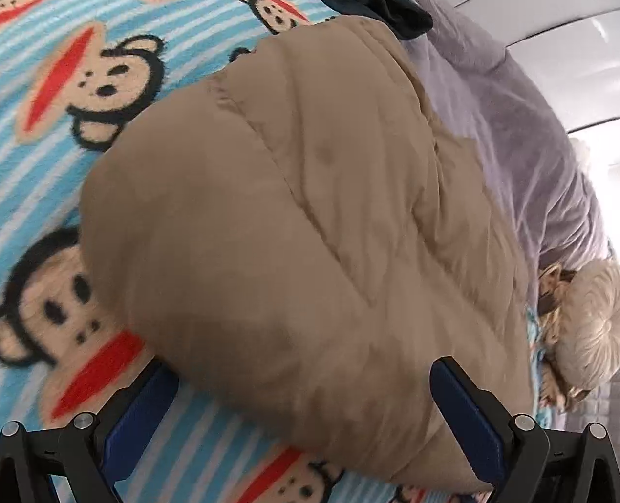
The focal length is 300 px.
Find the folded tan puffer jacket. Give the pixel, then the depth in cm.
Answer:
(310, 250), 9.5 cm

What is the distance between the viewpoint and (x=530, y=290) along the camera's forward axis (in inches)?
21.74

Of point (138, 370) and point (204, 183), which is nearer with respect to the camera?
point (204, 183)

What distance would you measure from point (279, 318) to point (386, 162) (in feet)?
0.267

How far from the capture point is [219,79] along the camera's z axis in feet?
0.281

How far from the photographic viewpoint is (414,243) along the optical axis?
0.139 metres

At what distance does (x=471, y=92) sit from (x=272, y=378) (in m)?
0.818

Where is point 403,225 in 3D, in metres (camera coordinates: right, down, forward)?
(0.043, -0.012, 0.133)

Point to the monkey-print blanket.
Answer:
(7,142)

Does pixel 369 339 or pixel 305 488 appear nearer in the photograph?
pixel 369 339

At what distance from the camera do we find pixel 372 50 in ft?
0.467

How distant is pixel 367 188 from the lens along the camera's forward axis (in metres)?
0.115

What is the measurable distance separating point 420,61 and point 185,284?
0.511 m

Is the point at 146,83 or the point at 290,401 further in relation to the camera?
the point at 146,83

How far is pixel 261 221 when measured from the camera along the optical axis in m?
0.084

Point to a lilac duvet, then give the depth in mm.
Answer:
[520,142], 593 mm

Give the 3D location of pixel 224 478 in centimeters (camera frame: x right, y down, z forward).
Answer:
(-4.1, 11.1, 11.1)

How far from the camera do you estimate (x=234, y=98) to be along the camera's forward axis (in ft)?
0.280

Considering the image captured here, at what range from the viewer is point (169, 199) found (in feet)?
0.243

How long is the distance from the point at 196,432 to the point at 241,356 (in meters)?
0.063
